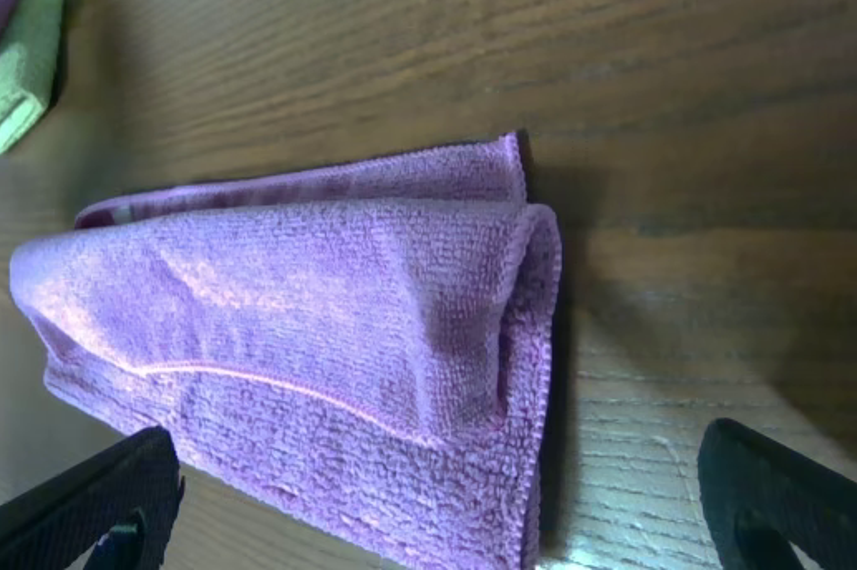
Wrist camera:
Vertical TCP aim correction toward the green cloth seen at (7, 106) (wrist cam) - Up
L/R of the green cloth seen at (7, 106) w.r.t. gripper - Left
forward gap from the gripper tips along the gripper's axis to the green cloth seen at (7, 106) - 31.8 cm
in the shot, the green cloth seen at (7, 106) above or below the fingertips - Above
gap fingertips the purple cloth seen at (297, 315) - 8.9 cm
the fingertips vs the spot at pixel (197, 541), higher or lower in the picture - Higher
